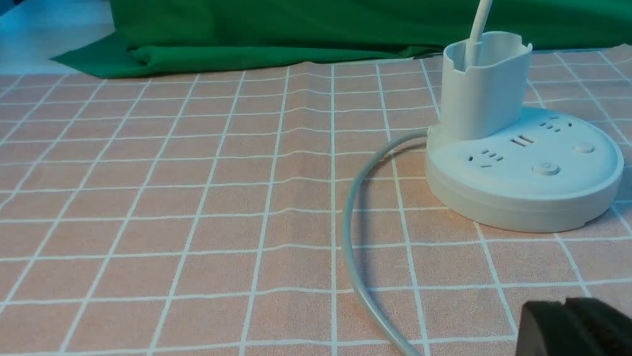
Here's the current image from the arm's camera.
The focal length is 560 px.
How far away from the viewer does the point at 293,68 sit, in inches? The depth is 24.6 inches.
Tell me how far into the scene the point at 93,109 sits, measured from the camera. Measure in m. Depth: 0.566 metres.
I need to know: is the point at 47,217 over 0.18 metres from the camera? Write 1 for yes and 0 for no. 1
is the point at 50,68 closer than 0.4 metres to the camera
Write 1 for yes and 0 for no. 0
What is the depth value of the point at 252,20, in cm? About 64.1 centimetres from the camera.
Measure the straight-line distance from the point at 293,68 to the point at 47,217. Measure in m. About 0.305 metres.
